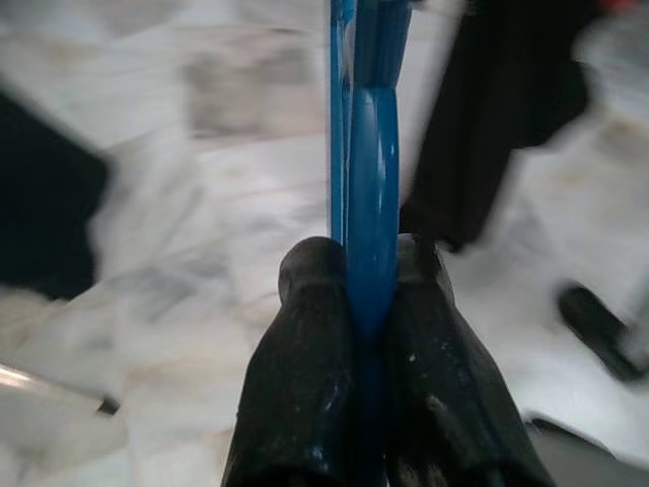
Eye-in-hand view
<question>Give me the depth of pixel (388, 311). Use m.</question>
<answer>~0.068 m</answer>
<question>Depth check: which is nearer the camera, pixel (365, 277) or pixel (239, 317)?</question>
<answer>pixel (365, 277)</answer>
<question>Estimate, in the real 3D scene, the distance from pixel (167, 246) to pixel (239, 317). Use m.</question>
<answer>~0.214 m</answer>
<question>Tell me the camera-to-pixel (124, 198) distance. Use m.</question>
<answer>~0.883 m</answer>
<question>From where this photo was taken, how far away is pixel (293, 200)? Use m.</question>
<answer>~0.834 m</answer>
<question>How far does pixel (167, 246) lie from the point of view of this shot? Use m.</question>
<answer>~0.840 m</answer>
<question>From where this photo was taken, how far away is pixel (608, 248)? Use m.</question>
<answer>~0.778 m</answer>
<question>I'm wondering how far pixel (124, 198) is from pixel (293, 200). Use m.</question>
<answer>~0.373 m</answer>
